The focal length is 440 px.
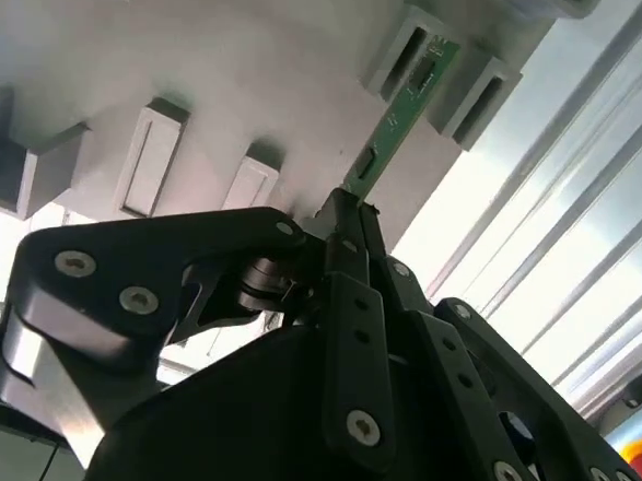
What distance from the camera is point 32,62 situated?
184 mm

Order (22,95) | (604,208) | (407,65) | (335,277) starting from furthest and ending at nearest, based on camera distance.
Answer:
(604,208)
(22,95)
(407,65)
(335,277)

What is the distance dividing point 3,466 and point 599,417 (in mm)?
1390

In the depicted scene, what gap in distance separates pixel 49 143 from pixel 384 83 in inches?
5.47

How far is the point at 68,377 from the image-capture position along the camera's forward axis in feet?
0.22

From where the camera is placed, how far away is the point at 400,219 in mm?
224

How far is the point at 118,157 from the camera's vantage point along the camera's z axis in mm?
205

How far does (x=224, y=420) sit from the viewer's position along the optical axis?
65 mm

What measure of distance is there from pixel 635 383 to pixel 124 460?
33.8 cm

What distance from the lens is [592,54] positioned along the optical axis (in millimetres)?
189

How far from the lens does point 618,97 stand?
19.8 cm

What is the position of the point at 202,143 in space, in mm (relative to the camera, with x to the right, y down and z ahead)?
(-55, -45, 201)

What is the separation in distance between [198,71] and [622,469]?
192 mm

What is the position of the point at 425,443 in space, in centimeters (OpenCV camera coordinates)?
(1.9, 3.6, 7.7)

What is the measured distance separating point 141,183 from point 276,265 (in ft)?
0.40

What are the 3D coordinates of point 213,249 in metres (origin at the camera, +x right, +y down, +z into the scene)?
(-0.024, 0.002, 0.096)

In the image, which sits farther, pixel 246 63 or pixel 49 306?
pixel 246 63

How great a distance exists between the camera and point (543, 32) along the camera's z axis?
180 mm

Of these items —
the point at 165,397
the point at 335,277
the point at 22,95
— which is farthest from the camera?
the point at 22,95

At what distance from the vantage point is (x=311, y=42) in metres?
0.18

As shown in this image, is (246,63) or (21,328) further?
(246,63)

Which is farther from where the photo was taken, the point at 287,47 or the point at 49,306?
the point at 287,47

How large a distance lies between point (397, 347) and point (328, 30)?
13.5 cm
